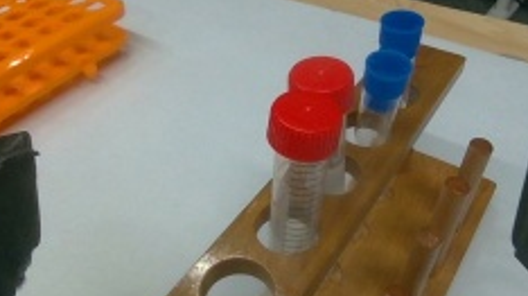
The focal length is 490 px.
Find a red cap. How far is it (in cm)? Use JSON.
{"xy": [303, 134], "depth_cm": 13.4}
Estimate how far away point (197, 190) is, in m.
0.296
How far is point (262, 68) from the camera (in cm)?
39.1
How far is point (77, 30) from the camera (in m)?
0.368
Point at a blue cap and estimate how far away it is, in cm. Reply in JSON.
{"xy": [400, 23], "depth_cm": 18.9}
